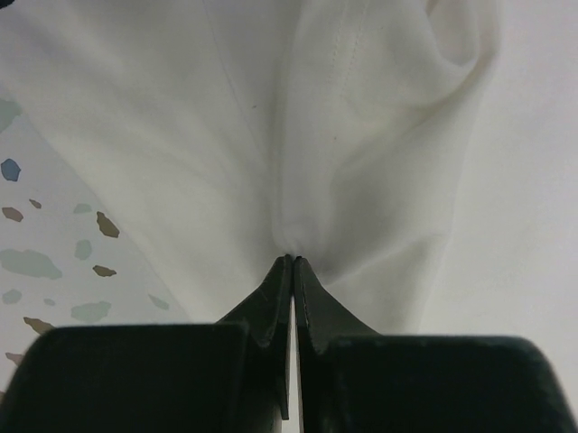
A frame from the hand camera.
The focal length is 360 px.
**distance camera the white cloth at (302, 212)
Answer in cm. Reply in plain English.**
14.6cm, roughly.

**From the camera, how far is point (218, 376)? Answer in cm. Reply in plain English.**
Roughly 3.1cm.

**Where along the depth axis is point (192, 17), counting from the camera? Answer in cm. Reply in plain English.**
Approximately 11.7cm.

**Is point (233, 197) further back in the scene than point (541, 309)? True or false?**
False

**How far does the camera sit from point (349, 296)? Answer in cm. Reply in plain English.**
16.2cm from the camera.

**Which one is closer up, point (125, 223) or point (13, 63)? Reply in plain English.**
Point (13, 63), it seems.

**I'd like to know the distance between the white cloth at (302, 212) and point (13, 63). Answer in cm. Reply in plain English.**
About 11.5cm.

